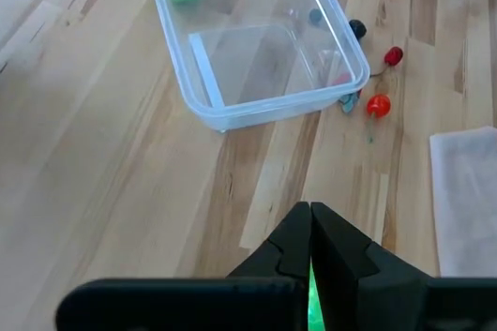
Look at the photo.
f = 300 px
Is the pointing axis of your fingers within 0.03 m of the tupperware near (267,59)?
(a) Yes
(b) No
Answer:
(b)
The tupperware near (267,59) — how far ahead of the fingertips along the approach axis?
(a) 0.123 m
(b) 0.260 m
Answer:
(b)
